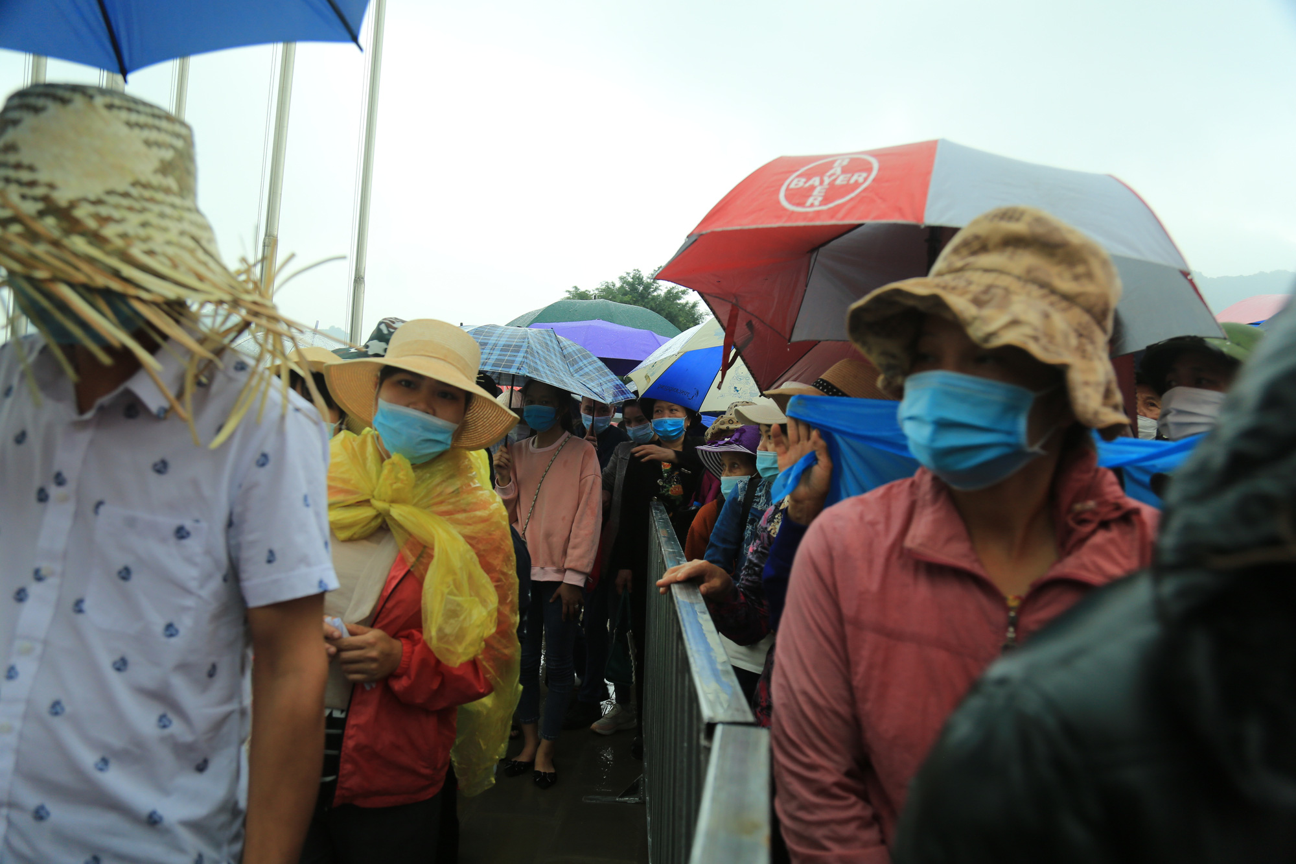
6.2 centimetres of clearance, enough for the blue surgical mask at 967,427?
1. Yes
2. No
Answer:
2
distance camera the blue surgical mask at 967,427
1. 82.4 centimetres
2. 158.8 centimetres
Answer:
1
